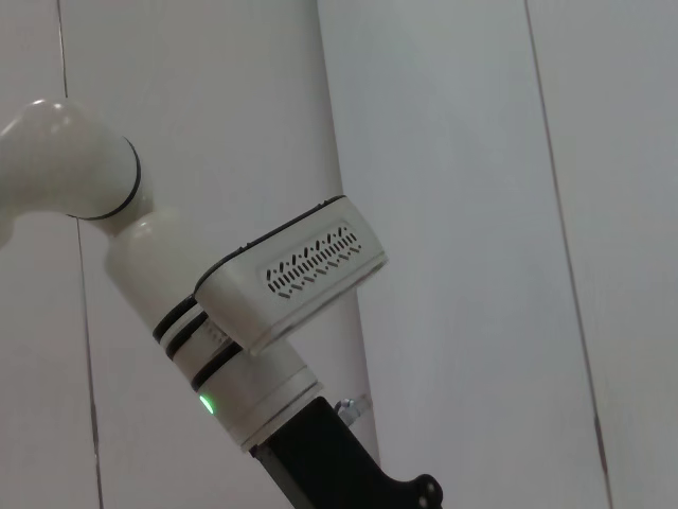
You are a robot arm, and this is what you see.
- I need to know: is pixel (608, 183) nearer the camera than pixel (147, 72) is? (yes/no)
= Yes.
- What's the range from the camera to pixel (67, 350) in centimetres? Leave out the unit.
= 76.1
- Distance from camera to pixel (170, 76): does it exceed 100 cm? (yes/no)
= No.
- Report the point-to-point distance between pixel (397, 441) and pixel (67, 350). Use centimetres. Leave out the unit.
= 42.3
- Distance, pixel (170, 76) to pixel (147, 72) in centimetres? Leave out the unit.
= 2.8
